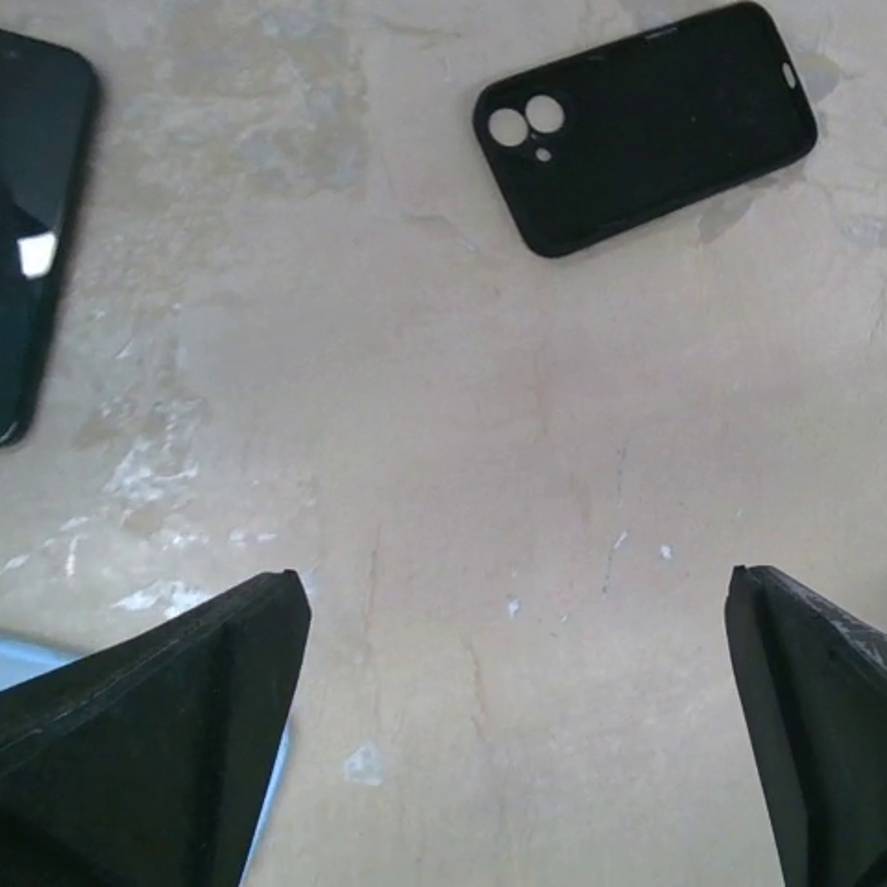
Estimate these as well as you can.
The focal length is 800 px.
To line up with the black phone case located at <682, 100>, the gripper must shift right.
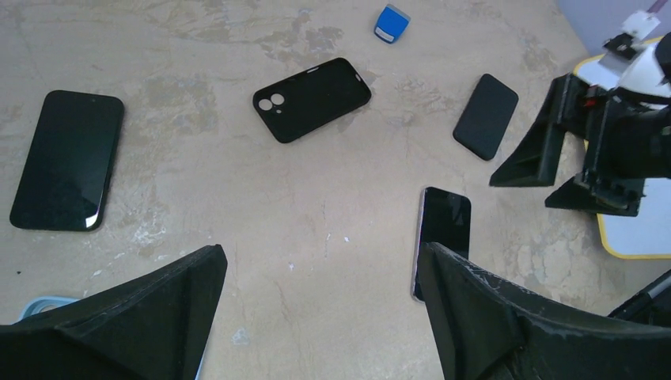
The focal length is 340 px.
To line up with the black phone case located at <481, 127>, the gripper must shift right.
